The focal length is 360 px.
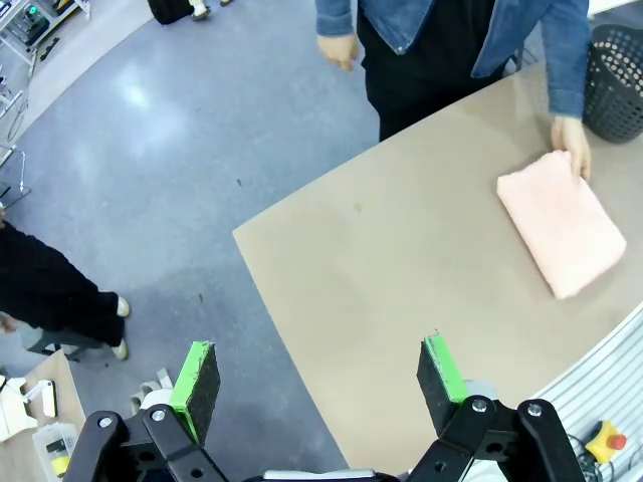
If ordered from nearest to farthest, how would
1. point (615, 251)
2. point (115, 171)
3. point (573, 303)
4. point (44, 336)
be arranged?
point (615, 251)
point (573, 303)
point (44, 336)
point (115, 171)

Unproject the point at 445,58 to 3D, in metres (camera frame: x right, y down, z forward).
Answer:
(0.256, -0.385, 0.649)

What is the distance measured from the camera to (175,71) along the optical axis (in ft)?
7.345

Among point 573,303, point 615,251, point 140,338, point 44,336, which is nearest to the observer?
point 615,251

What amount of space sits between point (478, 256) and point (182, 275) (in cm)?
154.0

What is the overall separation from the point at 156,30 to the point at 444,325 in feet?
10.267

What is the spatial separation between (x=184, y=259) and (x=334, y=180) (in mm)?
1313

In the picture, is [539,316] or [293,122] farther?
[293,122]

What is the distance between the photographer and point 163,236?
1.890 meters

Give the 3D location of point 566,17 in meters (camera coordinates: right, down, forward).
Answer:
(0.477, -0.446, 0.488)

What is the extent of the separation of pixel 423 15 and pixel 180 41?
8.133ft

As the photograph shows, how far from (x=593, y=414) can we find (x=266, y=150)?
1.802m

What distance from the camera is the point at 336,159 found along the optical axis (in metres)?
1.762

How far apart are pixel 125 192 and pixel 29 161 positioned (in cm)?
153.1

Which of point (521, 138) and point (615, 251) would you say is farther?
point (521, 138)

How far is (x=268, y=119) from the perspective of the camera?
192.2 cm

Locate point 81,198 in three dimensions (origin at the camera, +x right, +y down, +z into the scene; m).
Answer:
(-1.661, -0.337, 2.144)

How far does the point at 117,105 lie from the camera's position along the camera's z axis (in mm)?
2309

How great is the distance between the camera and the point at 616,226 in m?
0.594

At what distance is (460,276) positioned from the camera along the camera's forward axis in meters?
0.650

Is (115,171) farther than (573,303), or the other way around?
(115,171)

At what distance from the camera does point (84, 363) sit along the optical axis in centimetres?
181.2

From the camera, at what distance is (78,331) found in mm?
1433
